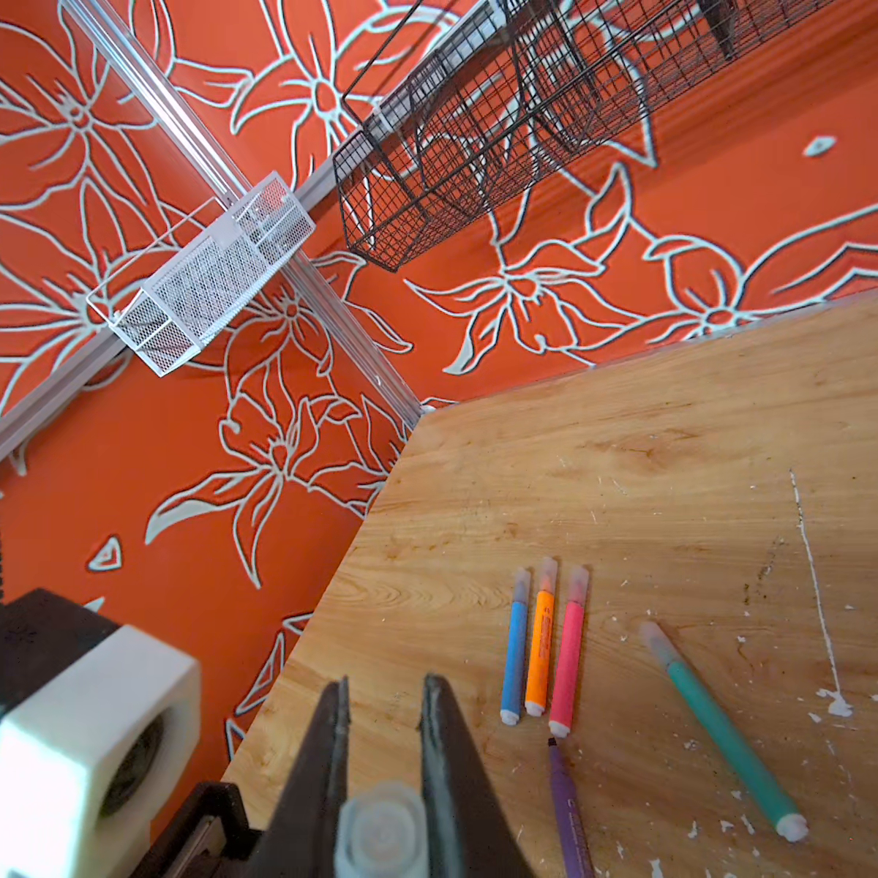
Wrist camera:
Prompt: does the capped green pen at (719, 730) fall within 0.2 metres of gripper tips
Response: no

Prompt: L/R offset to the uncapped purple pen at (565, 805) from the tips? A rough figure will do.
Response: Roughly 5 inches right for the uncapped purple pen at (565, 805).

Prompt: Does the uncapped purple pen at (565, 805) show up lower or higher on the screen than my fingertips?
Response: The uncapped purple pen at (565, 805) is lower in the image.

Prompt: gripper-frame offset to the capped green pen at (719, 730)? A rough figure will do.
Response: The fingertips will meet the capped green pen at (719, 730) after a gripper-frame move of 8 inches right, 8 inches down and 5 inches forward.

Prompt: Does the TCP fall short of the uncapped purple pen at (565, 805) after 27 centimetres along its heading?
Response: no

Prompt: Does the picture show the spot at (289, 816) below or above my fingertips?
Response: The spot at (289, 816) appears below the fingertips in the picture.

